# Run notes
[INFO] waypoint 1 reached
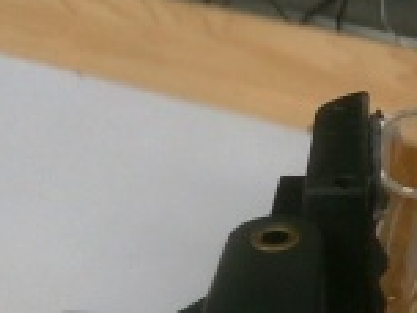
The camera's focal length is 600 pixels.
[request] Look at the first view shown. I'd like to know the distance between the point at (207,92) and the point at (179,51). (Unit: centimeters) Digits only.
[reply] 4.3
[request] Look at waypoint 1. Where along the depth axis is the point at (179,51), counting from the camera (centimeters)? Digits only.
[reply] 38.2
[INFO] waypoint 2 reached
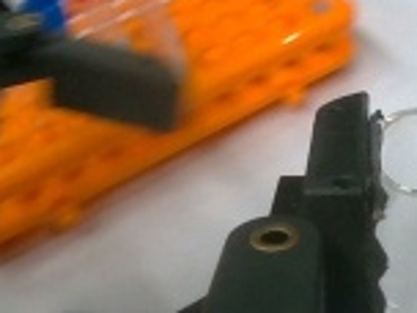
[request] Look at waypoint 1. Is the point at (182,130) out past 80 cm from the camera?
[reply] no
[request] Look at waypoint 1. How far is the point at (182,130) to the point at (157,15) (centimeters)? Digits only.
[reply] 12.6
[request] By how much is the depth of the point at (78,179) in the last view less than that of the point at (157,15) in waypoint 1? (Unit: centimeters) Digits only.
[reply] 8.0
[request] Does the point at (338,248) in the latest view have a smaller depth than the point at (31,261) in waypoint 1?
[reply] yes
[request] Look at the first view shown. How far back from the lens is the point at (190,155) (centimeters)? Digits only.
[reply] 30.3
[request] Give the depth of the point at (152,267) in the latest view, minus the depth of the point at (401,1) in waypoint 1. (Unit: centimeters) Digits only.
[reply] -100.4
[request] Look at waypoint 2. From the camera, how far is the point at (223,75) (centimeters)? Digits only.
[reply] 31.7
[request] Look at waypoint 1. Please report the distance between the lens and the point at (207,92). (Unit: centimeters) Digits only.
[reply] 35.5
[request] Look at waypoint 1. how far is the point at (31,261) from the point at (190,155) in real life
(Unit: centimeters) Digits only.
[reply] 8.2
